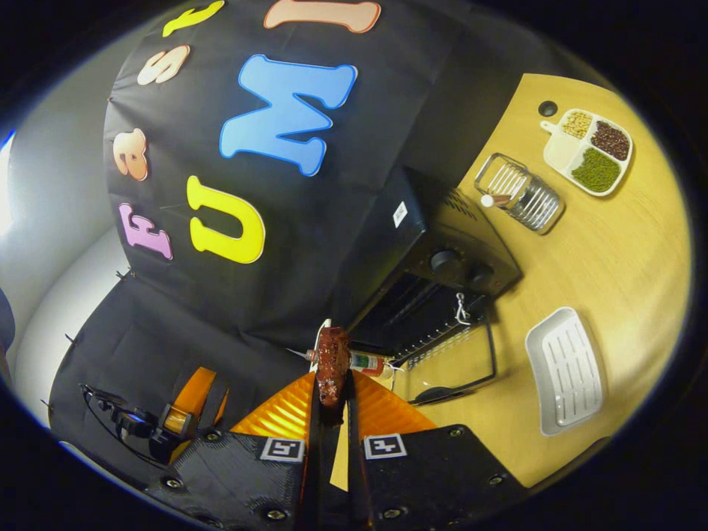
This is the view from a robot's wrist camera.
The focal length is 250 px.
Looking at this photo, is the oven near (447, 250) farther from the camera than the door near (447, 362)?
No.
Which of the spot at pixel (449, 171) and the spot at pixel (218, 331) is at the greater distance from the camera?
The spot at pixel (218, 331).
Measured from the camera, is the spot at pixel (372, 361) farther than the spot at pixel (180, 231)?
No.
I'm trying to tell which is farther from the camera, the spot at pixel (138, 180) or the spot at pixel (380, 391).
The spot at pixel (138, 180).
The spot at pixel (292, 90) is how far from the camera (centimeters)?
39.2 cm.
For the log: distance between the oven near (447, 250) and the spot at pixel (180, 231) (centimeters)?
83.4 cm.
